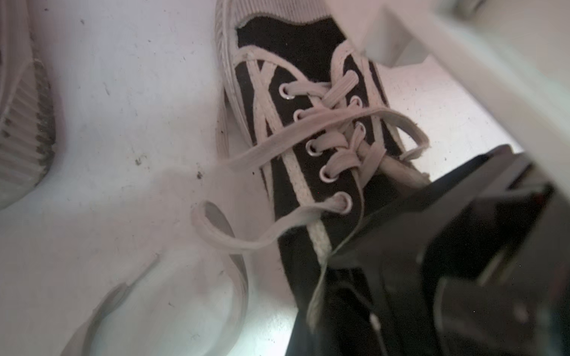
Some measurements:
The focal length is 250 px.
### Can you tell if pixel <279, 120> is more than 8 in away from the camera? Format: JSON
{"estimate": false}

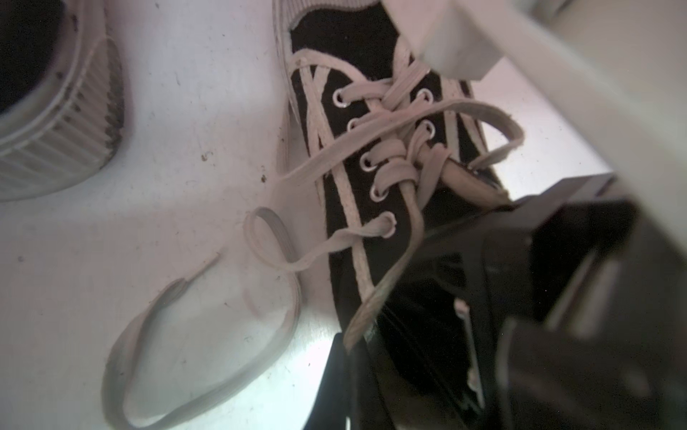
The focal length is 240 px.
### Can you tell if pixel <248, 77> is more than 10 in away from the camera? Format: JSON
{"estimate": false}

